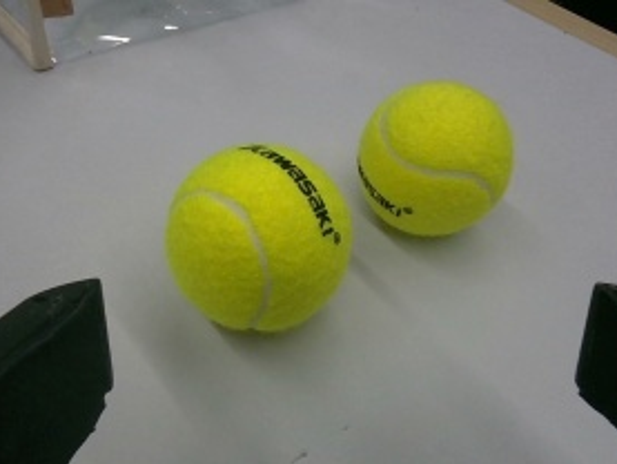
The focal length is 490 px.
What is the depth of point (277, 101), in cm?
28.8
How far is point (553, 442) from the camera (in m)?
0.177
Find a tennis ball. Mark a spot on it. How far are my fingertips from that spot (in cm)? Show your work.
Where the fingertips would meet: at (340, 295), depth ≈ 11.2 cm
Tennis ball: at (259, 230), depth ≈ 14.6 cm
Forward = object depth − fingertip depth = 14.6 − 11.2 = 3.4 cm
Right of the fingertips ≈ -2.2 cm
Down from the fingertips ≈ -1.7 cm
Distance = √(forward² + right² + down²) = √(3.4² + (-2.2)² + (-1.7)²) = 4.4 cm
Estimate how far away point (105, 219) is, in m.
0.218
